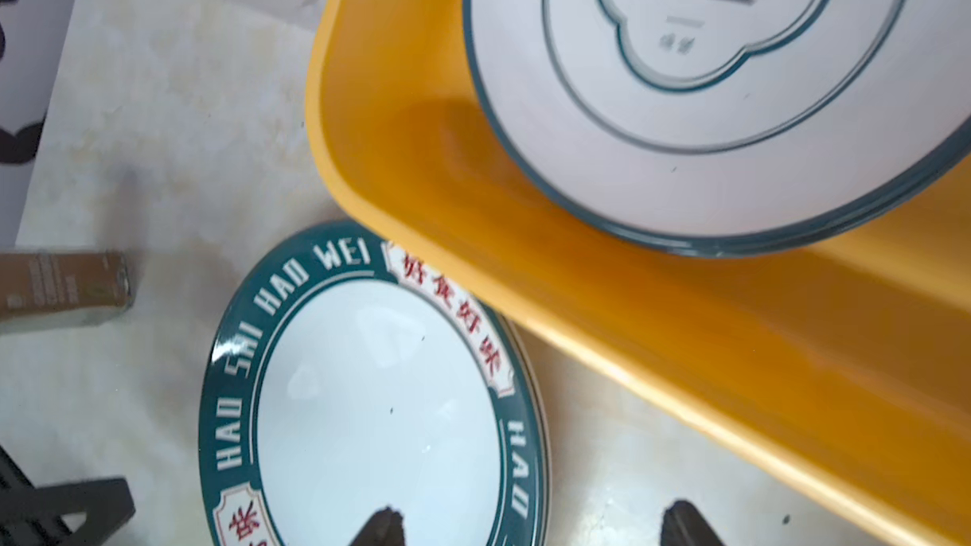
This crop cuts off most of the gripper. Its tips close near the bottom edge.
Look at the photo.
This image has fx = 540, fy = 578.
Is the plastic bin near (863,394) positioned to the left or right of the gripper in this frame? right
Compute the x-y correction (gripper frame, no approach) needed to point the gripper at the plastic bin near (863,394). Right: 4.4 in, down: 1.5 in
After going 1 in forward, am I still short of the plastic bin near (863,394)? Yes
